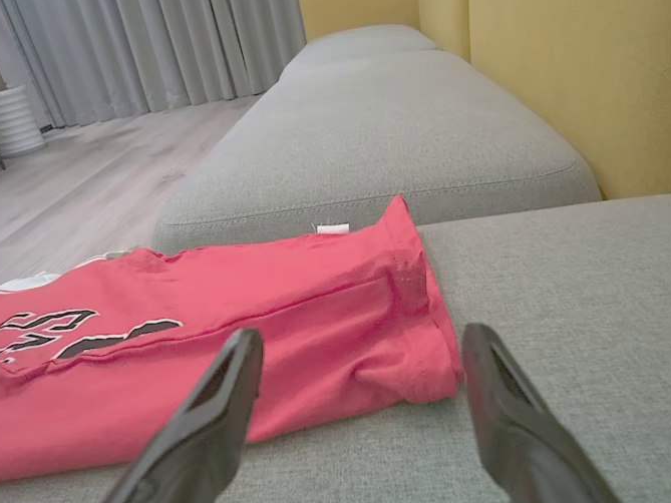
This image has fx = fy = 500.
The depth at the point at (177, 91) is 3643 millimetres.
A string stretched from the point at (547, 6) to the point at (666, 43) would measure 349 millimetres.
Seen from the camera, the point at (547, 6) lies at a depth of 772 millimetres.
The vector from the point at (612, 189) to the point at (177, 91) has a length of 3538 millimetres.
As for the point at (134, 353) and the point at (612, 189), the farther away is the point at (612, 189).
The camera sees the point at (134, 104) at a depth of 3695 millimetres.
Checking the point at (521, 253) against the point at (666, 43), the farther from the camera turns out to be the point at (666, 43).
